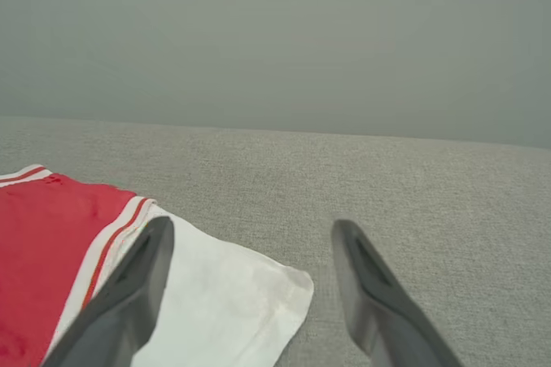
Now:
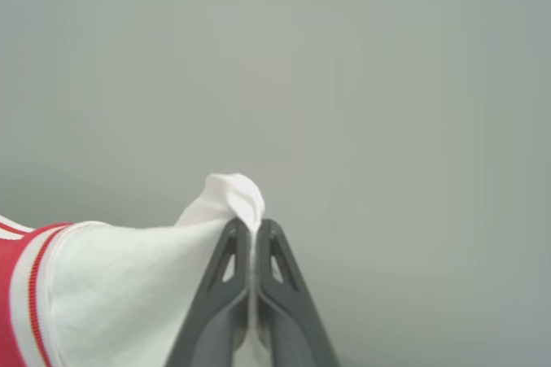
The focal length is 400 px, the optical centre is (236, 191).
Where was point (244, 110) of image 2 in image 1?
out of view
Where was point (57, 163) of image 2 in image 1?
[26, 13]
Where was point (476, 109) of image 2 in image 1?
out of view
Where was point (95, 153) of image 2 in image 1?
out of view
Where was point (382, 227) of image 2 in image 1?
out of view
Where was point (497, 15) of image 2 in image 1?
out of view
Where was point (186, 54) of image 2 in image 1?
out of view
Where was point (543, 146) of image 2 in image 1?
out of view
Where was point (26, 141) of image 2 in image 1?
out of view
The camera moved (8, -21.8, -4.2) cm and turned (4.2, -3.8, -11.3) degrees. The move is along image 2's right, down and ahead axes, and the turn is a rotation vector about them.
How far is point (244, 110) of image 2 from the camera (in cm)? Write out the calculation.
Match in image 1: out of view, so can't triangulate
Depth by eye ≈ 48.2 cm
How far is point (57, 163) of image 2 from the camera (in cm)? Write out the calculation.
Match in image 1: (26, 13)
Lens distortion: small
With the camera's turn undone = (26, 13) rotated by (-4.2, 3.8, 11.3) degrees = (98, 19)
Parallax in y = 19 - 163 = -144 px
Pixels from centre = 19 - 191 = -172 px
Depth = (focal length × move down - pixels from centre × move ahead) / parallax = (400 × (-21.8) - (-172) × (-4.2)) / (-144) = (-8720 - 722.4) / (-144) = -9442.4 / (-144) = 65.6 cm
